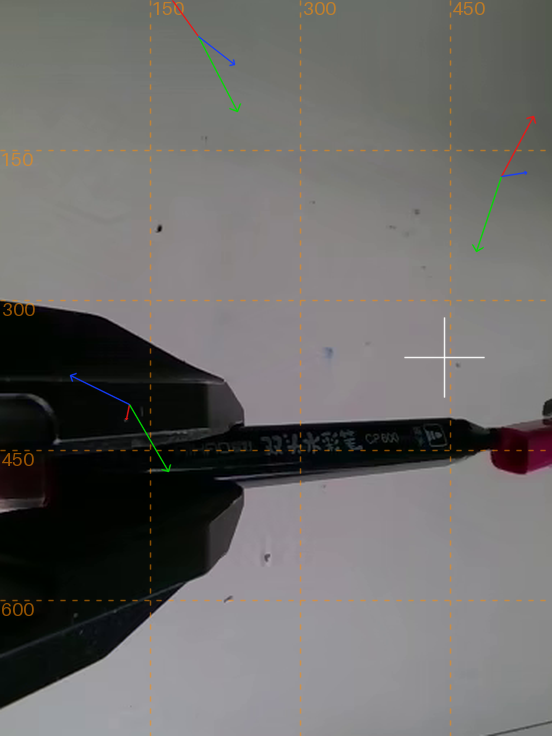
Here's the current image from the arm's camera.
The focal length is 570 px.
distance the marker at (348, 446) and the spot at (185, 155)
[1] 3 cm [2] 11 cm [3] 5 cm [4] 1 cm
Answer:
2
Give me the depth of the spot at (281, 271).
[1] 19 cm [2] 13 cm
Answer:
1
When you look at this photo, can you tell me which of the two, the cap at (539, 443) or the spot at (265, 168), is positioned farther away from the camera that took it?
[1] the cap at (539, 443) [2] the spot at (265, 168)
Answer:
2
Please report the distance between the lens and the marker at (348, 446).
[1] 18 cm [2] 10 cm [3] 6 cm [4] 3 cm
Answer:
2
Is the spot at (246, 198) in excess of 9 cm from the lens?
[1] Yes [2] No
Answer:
1
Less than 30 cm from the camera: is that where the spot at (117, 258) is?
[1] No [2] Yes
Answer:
2
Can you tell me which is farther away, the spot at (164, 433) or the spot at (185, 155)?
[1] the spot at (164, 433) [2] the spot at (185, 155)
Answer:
2
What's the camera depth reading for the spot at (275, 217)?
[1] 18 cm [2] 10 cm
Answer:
1
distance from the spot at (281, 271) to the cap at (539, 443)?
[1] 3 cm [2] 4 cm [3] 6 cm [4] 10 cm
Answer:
4
